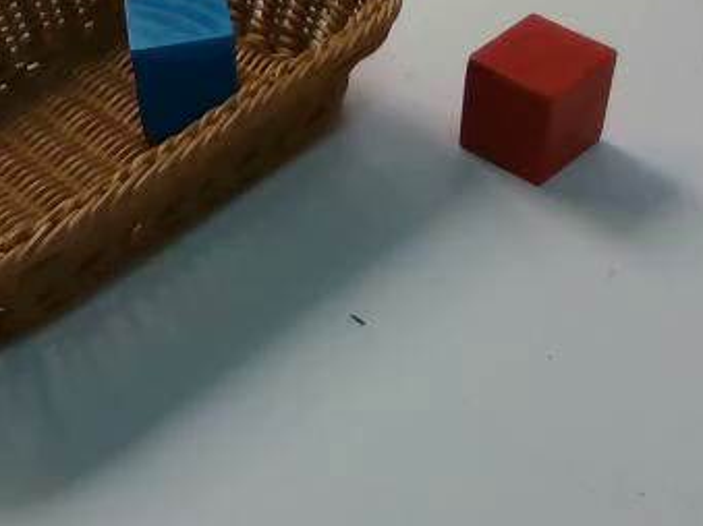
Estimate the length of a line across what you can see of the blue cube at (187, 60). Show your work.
Real span ≈ 4.9 cm
Endpoints: (133, 68), (236, 54)
Apparent span = √((236 - 133)² + (68 - 54)²) = 104 px
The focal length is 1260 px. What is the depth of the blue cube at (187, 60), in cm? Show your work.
Distance = focal length × real span / apparent span = 1260 × 4.9 / 104 = 59.4 cm
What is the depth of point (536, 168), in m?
0.60
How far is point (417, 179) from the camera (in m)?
0.61
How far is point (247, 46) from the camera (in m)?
0.69
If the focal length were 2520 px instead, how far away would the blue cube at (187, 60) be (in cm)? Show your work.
Distance = focal length × real span / apparent span = 2520 × 4.9 / 104 = 118.7 cm
